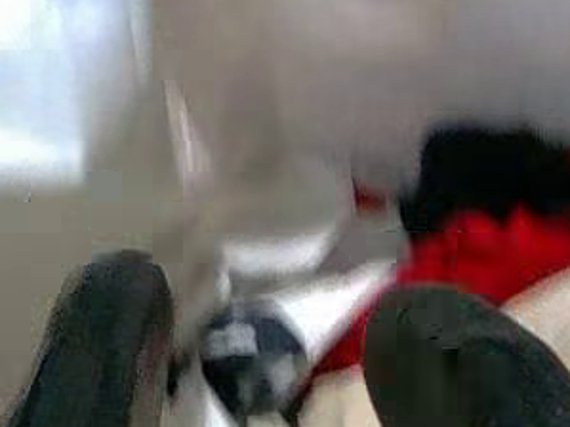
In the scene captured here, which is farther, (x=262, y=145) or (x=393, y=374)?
(x=262, y=145)

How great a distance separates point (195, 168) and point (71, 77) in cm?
15.0

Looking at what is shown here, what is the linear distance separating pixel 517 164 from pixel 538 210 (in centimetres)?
2.5

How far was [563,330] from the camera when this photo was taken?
1.118 feet

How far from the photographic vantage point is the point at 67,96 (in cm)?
23.4

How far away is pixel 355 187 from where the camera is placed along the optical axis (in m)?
0.436

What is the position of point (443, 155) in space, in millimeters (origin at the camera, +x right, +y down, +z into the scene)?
(80, -30, 409)

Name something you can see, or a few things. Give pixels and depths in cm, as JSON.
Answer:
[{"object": "red garment", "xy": [500, 246], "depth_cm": 38.0}]

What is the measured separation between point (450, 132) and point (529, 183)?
0.150 feet

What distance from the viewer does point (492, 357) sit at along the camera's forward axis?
7.6 cm

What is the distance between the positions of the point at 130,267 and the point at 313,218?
32.8cm

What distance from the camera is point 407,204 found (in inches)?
17.12

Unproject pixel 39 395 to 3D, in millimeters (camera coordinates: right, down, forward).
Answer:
(-22, 16, 67)

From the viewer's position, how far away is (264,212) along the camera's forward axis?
0.412 m

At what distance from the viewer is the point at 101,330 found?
0.248ft

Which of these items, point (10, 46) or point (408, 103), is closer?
point (10, 46)

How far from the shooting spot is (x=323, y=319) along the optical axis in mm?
407

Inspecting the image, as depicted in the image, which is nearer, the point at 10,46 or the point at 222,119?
the point at 10,46
